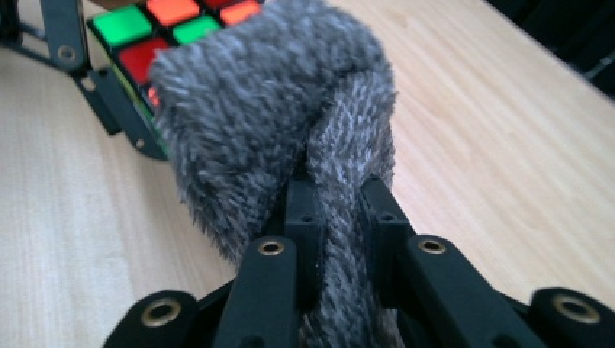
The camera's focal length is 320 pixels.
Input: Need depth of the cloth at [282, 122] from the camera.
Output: 86mm.
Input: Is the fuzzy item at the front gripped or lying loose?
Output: Gripped between the jaws
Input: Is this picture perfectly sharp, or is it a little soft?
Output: The picture is a little soft and grainy rather than perfectly sharp.
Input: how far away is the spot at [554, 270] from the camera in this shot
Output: It's 225mm away.
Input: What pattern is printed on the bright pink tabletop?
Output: It's not pink; it's pale wood.
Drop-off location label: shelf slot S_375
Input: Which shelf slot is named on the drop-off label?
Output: The label names shelf slot S_375.
